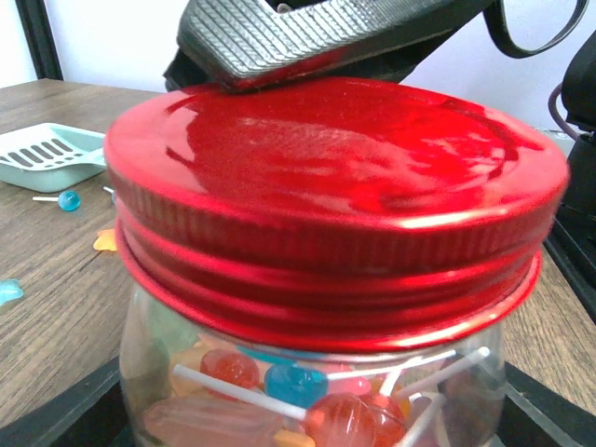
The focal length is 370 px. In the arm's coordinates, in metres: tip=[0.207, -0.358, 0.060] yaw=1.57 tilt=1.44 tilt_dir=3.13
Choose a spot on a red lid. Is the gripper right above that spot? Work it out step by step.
Red lid: at (331, 214)
Spot straight below the gripper: (304, 359)
Error right in the image ≈ -0.004 m
Error up in the image ≈ -0.028 m (measured parallel to the ground, though from here the point appears above the landing spot)
Image right, in the arm's axes = (cos(yaw), sin(yaw)) = (cos(1.57), sin(1.57)) = (0.001, 1.000)
Image up, in the arm's axes = (-sin(yaw), cos(yaw)) = (-1.000, 0.001)
Move = error right × image right + error up × image up = -0.004 × (0.001, 1.000) + (-0.028) × (-1.000, 0.001) = (0.028, -0.004) m
New position = tip + move = (0.207, -0.358) + (0.028, -0.004) = (0.235, -0.362) m
Length of the move = √(0.028² + (-0.004)²) = 0.028 m
Lined up (within 0.02 m)? 0.028 ≥ 0.02, so no
